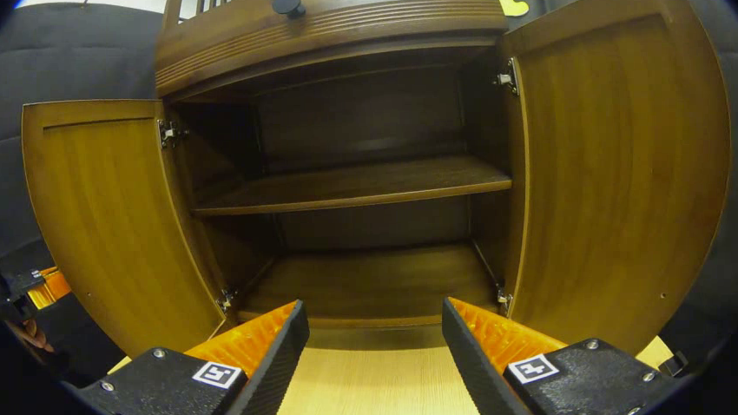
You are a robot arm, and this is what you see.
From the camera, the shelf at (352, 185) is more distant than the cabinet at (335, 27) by 19.1 cm.
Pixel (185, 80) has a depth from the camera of 33.5 cm.
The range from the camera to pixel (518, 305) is 38.6 cm.
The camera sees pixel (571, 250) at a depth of 24.5 cm.
